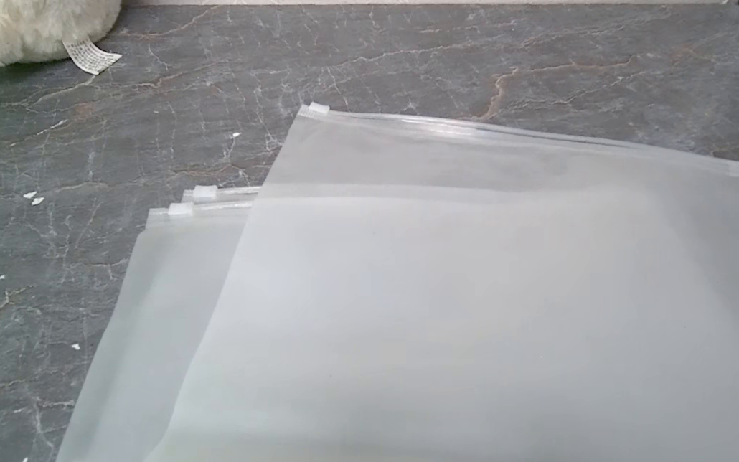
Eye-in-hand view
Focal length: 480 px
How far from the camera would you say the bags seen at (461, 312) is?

About 19.9 centimeters.

